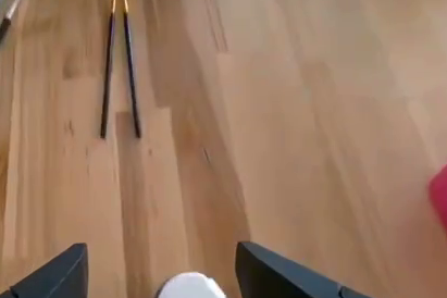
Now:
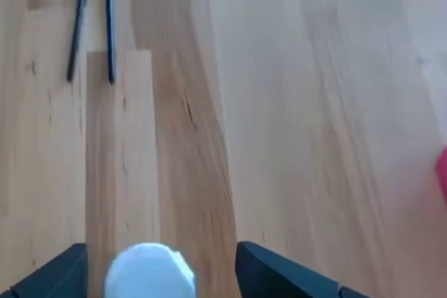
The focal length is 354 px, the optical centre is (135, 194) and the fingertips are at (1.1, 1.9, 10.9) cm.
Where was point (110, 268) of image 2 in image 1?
[160, 293]
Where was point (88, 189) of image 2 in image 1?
[125, 229]
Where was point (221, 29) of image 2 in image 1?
[228, 85]
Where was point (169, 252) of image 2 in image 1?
[204, 279]
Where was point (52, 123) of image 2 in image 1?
[90, 174]
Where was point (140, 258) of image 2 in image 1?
[182, 285]
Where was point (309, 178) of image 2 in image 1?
[316, 207]
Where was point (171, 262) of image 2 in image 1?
[206, 287]
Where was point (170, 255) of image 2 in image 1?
[205, 281]
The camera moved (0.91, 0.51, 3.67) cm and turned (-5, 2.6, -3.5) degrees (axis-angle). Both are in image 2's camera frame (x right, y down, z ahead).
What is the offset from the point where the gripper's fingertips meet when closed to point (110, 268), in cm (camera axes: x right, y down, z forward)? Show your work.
In image 1: (160, 293)
Lens distortion: small
With the camera's turn undone = (160, 293) rotated by (5, -2.6, 3.5) degrees = (139, 261)
Parallax in x = 139 − 110 = 29 px
Pixels from centre = 139 − 135 = 4 px
Depth = (focal length × move right − pixels from centre × move ahead) ÷ parallax = (354 × 0.91 − 4 × 3.67) ÷ 29 = (322.14 − 14.68) ÷ 29 = 307.46 ÷ 29 = 10.6 cm
Right of the camera = (x − centre x) × depth ÷ focal length = (110 − 135) × 10.6 ÷ 354 = -0.7 cm
Down from the camera = (y − centre y) × depth ÷ focal length = (268 − 194) × 10.6 ÷ 354 = 2.2 cm
Offset = (right, down, depth) − fingertips = (-0.7, 2.2, 10.6) − (1.1, 1.9, 10.9) = (-1.8, 0.3, -0.3) cm
Is that point where the fingertips would close? yes
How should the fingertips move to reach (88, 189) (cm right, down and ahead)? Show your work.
In image 1: (125, 229)
Lens distortion: small
With the camera's turn undone = (125, 229) rotated by (5, -2.6, 3.5) degrees = (108, 197)
Parallax in x = 108 − 88 = 20 px
Pixels from centre = 108 − 135 = -27 px
Depth = (focal length × move right − pixels from centre × move ahead) ÷ parallax = (354 × 0.91 − (-27) × 3.67) ÷ 20 = (322.14 − (-99.09)) ÷ 20 = 421.23 ÷ 20 = 21.1 cm
Right of the camera = (x − centre x) × depth ÷ focal length = (88 − 135) × 21.1 ÷ 354 = -2.8 cm
Down from the camera = (y − centre y) × depth ÷ focal length = (189 − 194) × 21.1 ÷ 354 = -0.3 cm
Offset = (right, down, depth) − fingertips = (-2.8, -0.3, 21.1) − (1.1, 1.9, 10.9) = (-3.9, -2.2, 10.2) cm
Is that point where the fingertips would close? no
